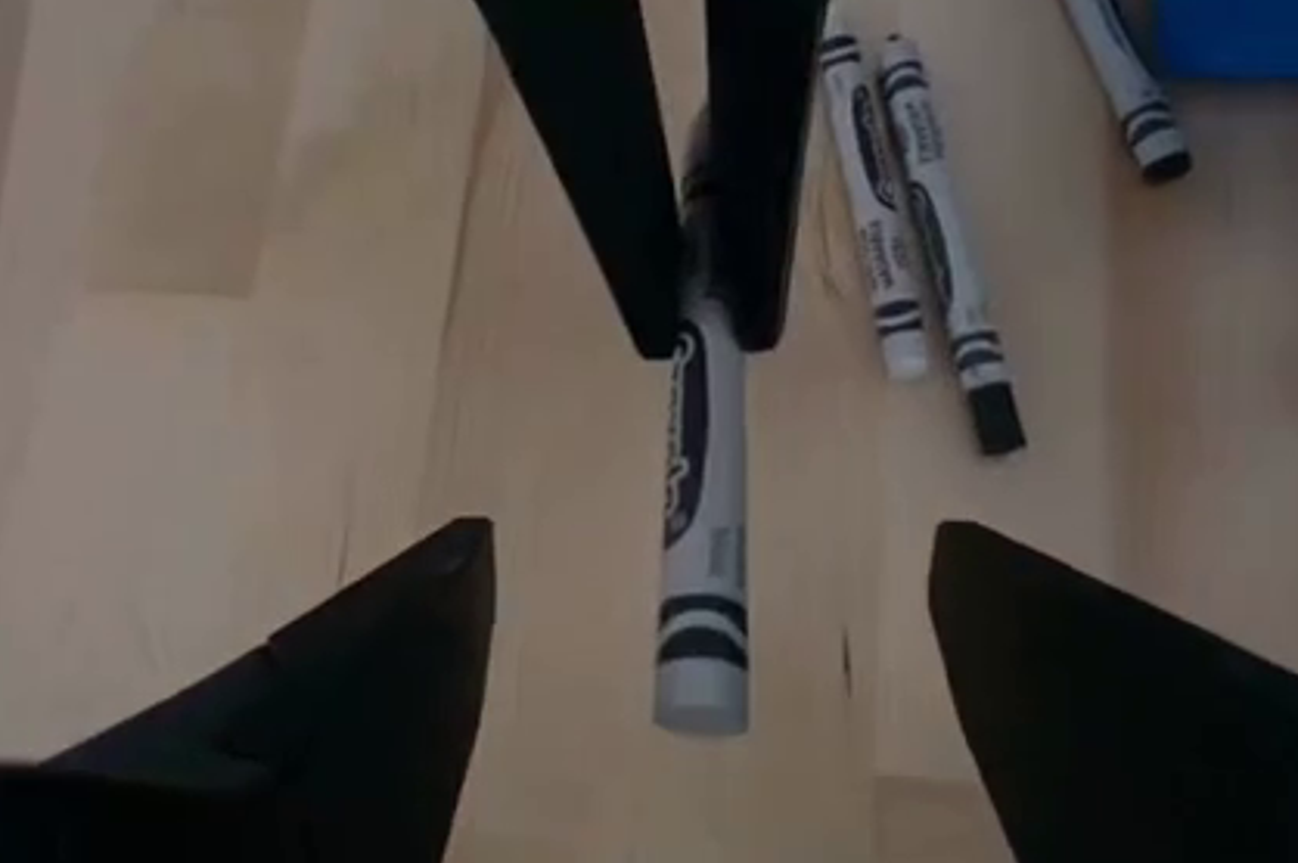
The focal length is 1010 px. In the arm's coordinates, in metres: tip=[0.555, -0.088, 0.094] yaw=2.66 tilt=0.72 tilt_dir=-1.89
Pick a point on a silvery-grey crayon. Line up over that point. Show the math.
Silvery-grey crayon: pixel (700, 560)
Spot straight below the gripper: (725, 572)
Offset right in the picture ≈ -0.003 m
Offset up in the picture ≈ -0.001 m
Picture right, in the arm's axes = (cos(yaw), sin(yaw)) = (cos(2.66), sin(2.66)) = (-0.886, 0.463)
Picture up, in the arm's axes = (-sin(yaw), cos(yaw)) = (-0.463, -0.886)
Move = offset right * picture right + offset up * picture up = -0.003 * (-0.886, 0.463) + (-0.001) * (-0.463, -0.886) = (0.003, -0.001) m
Goal = tip + move = (0.555, -0.088) + (0.003, -0.001) = (0.558, -0.089) m
Distance to move = sqrt(0.003^2 + (-0.001)^2) = 0.003 m
Lined up to begin with (within 0.02 m)? 0.003 < 0.02, so yes
